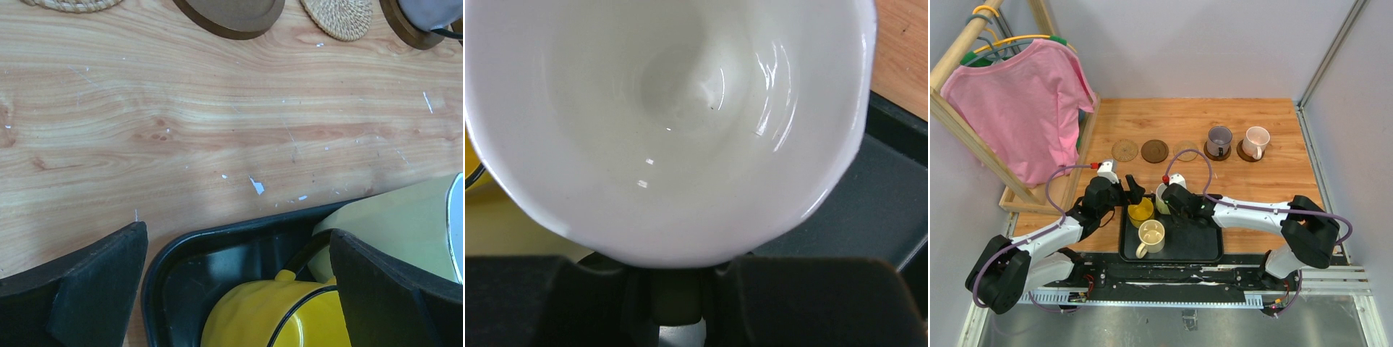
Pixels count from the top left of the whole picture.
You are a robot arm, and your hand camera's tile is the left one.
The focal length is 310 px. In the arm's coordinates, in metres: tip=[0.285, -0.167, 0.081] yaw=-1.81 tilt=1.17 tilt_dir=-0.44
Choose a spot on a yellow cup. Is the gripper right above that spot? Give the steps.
Yellow cup: pixel (299, 337)
Where the gripper would land: (203, 243)
Offset right in the picture ≈ 0.071 m
Offset up in the picture ≈ -0.058 m
Picture right, in the arm's axes = (cos(yaw), sin(yaw)) = (cos(-1.81), sin(-1.81)) = (-0.237, -0.972)
Picture up, in the arm's axes = (-sin(yaw), cos(yaw)) = (0.972, -0.237)
Move = offset right × picture right + offset up × picture up = 0.071 × (-0.237, -0.972) + (-0.058) × (0.972, -0.237) = (-0.073, -0.055) m
New position = tip + move = (0.285, -0.167) + (-0.073, -0.055) = (0.212, -0.222) m
Distance to move = √((-0.073)² + (-0.055)²) = 0.091 m
Lined up (within 0.02 m)? 0.091 ≥ 0.02, so no
